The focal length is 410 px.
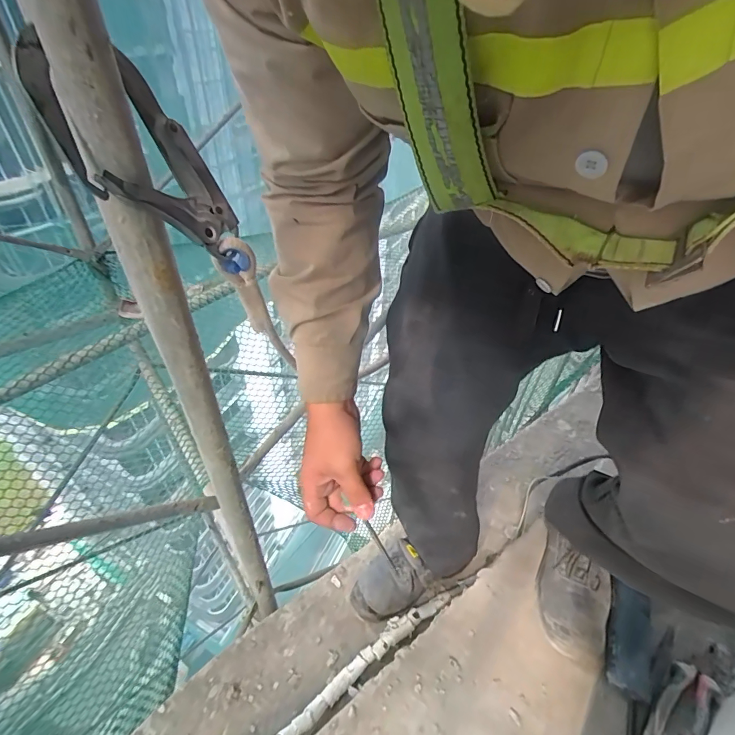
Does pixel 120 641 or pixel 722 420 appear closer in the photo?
pixel 722 420

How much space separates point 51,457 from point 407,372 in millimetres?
1169

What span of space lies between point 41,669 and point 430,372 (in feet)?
4.145

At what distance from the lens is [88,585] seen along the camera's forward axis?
1.086 m

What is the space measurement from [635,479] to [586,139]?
366mm

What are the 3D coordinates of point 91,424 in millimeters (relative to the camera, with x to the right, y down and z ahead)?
(-885, 182, 1310)

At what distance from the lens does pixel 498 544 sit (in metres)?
1.009

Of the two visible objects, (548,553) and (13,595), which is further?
(13,595)

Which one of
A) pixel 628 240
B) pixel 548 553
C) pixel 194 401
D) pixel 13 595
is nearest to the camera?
pixel 628 240

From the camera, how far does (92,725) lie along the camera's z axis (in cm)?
109.9

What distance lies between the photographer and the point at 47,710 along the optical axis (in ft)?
3.402

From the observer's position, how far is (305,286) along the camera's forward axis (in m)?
0.402

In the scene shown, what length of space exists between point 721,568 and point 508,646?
45.6cm

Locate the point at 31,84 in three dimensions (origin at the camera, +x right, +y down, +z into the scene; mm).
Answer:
(-235, -199, 282)

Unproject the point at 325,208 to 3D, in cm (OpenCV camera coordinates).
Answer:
(-4.1, -15.3, 38.8)

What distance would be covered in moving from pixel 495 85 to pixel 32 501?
4.801 ft

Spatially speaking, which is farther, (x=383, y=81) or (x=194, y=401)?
(x=194, y=401)

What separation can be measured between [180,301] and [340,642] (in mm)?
781

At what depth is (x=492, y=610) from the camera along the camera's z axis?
72.6 centimetres

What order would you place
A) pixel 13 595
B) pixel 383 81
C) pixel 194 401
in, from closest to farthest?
pixel 383 81, pixel 194 401, pixel 13 595

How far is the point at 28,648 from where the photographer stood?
1.030 m

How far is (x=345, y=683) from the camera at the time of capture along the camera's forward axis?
0.780 meters

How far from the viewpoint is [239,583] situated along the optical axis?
2.461 meters
